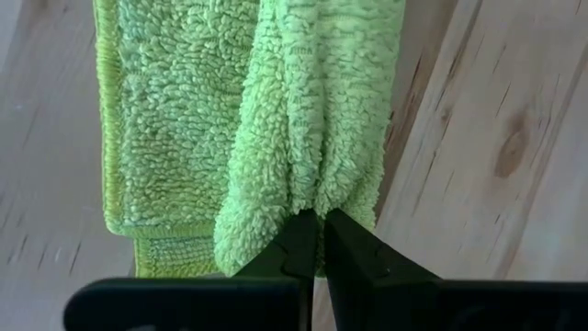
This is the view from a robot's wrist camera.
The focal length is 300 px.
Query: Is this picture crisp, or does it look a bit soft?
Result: A bit soft and blurry
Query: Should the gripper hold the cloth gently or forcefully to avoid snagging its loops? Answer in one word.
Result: Gently
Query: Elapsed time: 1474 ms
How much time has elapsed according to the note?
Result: The elapsed time is 1474 ms.
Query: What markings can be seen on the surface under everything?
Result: Wood grain with dark streaks
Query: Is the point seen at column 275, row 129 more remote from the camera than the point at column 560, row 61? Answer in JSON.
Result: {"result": false}
